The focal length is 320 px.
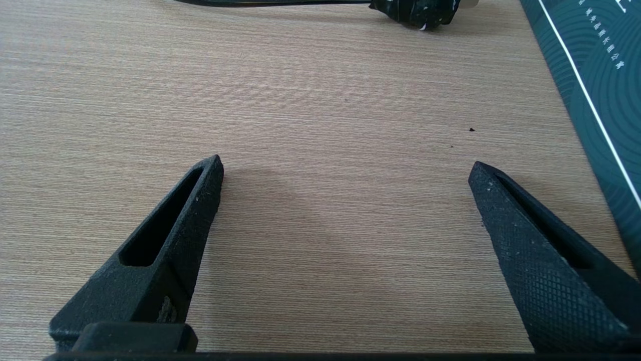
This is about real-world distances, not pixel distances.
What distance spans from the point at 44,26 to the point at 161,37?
61mm

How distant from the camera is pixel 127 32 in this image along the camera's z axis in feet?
0.566

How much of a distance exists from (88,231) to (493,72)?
205 millimetres

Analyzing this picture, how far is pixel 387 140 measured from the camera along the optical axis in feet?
0.492

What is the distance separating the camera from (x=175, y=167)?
0.137m

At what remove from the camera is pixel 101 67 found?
16.0cm

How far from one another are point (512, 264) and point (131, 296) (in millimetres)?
101

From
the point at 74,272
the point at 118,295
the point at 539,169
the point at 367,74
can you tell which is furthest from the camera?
the point at 367,74

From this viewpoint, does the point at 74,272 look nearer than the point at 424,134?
Yes

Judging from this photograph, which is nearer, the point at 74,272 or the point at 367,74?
the point at 74,272

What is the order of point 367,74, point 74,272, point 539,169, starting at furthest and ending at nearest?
point 367,74, point 539,169, point 74,272

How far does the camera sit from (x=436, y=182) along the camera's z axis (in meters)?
0.141

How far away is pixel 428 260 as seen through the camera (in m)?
0.124

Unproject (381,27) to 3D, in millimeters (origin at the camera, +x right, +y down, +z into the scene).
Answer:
(34, -89, 187)

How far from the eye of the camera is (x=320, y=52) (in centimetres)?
17.5

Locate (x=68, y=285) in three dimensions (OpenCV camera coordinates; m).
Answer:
(-0.090, 0.037, 0.112)

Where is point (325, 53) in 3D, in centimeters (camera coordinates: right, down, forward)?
(0.1, -6.9, 17.5)

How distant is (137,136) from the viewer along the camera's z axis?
0.143m

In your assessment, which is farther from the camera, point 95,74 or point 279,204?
point 95,74

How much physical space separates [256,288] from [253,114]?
3.13 inches

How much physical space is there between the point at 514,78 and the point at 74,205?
0.217m

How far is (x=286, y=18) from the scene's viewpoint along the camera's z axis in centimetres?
18.6

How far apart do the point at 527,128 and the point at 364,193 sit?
0.091 m
